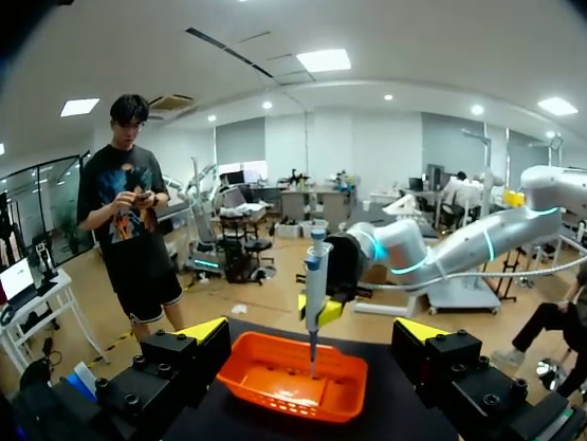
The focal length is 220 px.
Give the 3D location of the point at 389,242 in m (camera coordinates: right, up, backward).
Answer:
(0.207, -0.046, -0.452)

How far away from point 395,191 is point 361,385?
3.391 metres

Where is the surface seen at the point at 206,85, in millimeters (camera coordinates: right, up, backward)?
(-1355, 2102, -2821)

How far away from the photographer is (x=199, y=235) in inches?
106.83

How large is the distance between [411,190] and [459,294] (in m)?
2.911

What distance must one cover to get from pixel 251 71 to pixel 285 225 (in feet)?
8.225

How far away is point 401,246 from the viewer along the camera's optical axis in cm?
43.5

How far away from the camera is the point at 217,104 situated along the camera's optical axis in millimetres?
3669

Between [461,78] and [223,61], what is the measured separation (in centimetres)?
320.0

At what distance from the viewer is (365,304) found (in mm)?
1816

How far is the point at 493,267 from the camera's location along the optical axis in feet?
7.122

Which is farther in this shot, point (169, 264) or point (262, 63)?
point (262, 63)

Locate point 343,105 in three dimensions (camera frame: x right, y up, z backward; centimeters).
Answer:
(101.4, 249.4, -428.6)

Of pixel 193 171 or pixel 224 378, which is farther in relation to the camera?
pixel 193 171

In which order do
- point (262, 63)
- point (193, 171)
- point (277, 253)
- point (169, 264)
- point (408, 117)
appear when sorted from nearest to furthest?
point (169, 264), point (262, 63), point (277, 253), point (408, 117), point (193, 171)

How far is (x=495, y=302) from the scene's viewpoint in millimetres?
1353

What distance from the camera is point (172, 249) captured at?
2651mm

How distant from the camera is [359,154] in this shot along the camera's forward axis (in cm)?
469.4

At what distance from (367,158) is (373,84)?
6.505 ft

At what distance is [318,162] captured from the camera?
195.16 inches

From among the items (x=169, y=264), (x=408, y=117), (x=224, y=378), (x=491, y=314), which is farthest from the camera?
(x=408, y=117)

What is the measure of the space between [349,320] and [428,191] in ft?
11.832

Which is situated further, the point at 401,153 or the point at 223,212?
the point at 401,153
